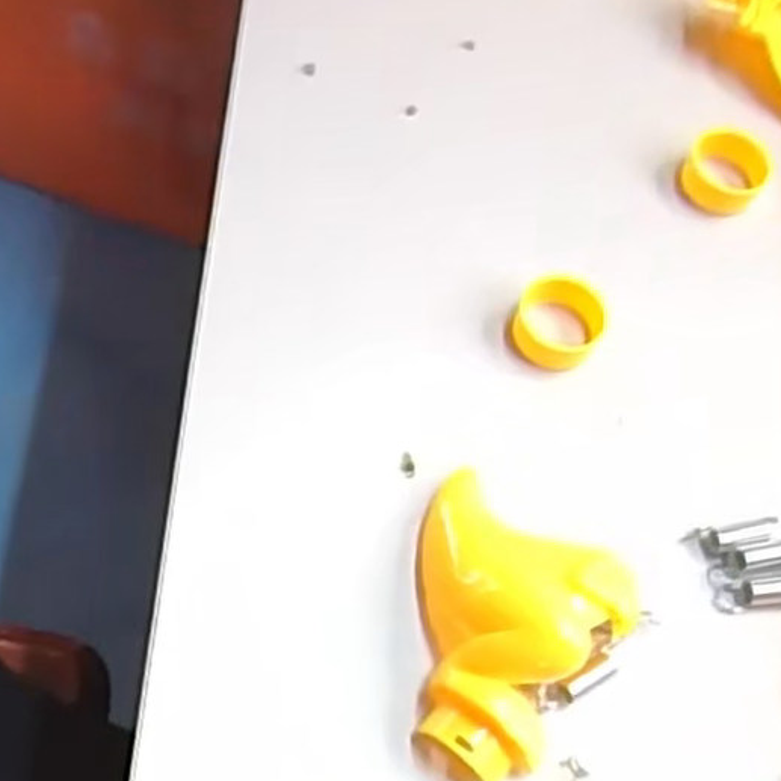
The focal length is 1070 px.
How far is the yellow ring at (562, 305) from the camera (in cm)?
30.6
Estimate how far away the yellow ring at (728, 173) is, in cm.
33.2
